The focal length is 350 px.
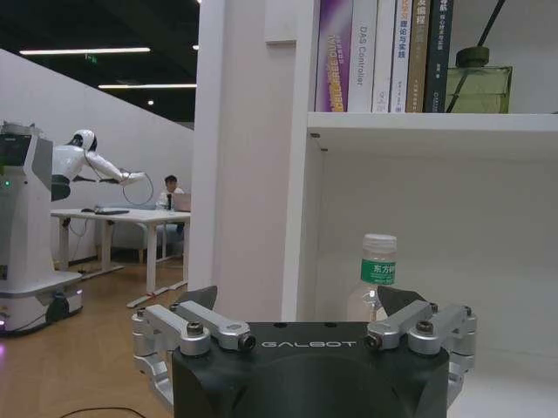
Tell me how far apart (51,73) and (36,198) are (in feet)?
7.01

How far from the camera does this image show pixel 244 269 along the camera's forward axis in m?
0.68

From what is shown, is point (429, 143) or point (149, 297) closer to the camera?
point (429, 143)

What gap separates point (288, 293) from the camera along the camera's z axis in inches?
15.96

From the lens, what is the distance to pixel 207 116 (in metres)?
0.67

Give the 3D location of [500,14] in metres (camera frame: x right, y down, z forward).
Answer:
(0.365, -0.325, 0.553)

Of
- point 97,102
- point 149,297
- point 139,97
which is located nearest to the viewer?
point 149,297

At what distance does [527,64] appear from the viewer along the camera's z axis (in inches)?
21.61

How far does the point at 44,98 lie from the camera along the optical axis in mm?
3461

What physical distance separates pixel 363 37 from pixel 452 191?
0.31 metres

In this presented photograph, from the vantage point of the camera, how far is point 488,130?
1.163 ft

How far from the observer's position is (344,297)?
0.63m

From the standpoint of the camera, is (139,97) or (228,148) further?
(139,97)

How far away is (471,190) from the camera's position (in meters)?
0.58

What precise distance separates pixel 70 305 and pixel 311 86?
2.61 meters

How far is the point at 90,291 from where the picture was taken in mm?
2980

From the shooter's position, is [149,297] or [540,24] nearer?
[540,24]

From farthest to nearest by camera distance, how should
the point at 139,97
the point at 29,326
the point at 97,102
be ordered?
the point at 139,97
the point at 97,102
the point at 29,326

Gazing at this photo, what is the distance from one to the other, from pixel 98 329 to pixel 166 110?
471.6 centimetres

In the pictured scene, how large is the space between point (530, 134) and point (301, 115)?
24.6 cm

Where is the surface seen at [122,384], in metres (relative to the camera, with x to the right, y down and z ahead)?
(-0.756, 0.837, 1.658)

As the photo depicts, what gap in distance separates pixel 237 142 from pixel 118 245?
3.93 m

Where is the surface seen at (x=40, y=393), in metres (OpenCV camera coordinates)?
(-1.091, 0.831, 1.568)
